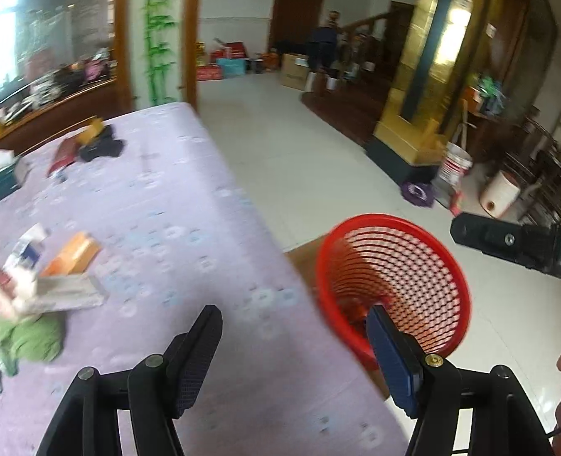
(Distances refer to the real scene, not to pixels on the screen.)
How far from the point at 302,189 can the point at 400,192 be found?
758mm

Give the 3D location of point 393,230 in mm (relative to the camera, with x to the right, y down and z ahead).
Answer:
(158, 2, 334)

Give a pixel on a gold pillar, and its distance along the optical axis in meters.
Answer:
[421,103], 1.405 meters

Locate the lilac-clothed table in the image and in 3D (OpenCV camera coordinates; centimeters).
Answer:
(180,215), at (-13.8, -1.8, 33.5)

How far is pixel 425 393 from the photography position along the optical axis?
0.057 meters

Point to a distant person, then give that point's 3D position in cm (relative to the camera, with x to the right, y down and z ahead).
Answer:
(328, 40), at (46.1, -197.0, 211.7)

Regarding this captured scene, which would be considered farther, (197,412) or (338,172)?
(338,172)

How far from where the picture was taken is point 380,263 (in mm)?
373

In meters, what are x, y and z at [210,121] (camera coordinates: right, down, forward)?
(-0.684, -1.029, 2.246)

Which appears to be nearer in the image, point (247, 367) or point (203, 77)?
point (247, 367)

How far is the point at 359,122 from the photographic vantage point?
2300 mm

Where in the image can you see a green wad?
[33, 336]

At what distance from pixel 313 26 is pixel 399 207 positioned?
4097mm

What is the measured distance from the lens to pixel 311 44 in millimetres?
2249

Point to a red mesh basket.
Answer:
(417,273)

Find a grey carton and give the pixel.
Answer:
(68, 292)

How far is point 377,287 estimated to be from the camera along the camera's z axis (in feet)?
1.306

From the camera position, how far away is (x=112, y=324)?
0.219m

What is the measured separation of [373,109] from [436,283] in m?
2.467

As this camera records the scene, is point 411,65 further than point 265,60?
No

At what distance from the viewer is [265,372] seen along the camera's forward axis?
0.669 ft

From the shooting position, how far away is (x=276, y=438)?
0.529 ft

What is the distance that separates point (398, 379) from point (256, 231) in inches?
10.56
